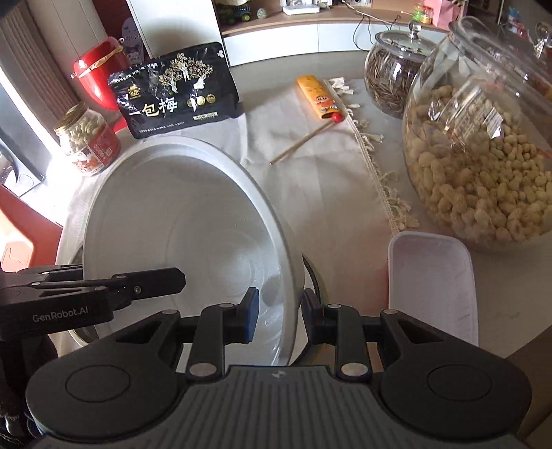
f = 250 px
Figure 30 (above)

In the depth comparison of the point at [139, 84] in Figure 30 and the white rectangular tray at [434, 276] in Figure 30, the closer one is the white rectangular tray at [434, 276] in Figure 30.
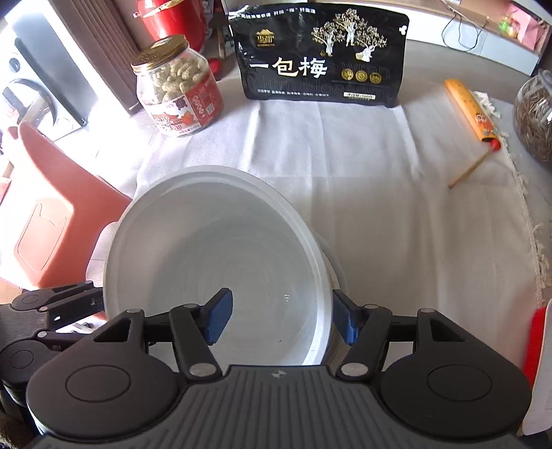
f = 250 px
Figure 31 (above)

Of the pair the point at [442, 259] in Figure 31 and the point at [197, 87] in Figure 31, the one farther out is the point at [197, 87] in Figure 31.
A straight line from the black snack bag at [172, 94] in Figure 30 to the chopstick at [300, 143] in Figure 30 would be 25.8 cm long.
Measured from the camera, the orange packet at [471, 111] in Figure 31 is 30.7 cm away.
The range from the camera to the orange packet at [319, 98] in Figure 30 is 42.9 cm.
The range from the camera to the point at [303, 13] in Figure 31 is 23.6 cm.
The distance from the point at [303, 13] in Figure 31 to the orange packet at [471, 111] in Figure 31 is 31.1 cm.
